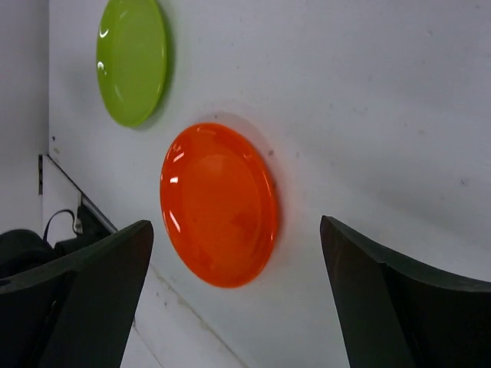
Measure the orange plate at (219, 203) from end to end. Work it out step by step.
Actual span: about 14.7 cm
Edge pixels: (204, 123), (234, 286)
Span in the image = sqrt((234 - 204)^2 + (286 - 123)^2) = 166 px
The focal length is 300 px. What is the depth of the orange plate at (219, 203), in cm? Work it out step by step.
Depth = focal length * actual span / span in the image = 300 * 14.7 / 166 = 26.6 cm
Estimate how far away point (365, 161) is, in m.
0.193
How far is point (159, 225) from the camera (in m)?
0.362
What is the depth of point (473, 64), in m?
0.151
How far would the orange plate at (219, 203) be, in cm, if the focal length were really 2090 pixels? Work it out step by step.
Depth = focal length * actual span / span in the image = 2090 * 14.7 / 166 = 185.1 cm
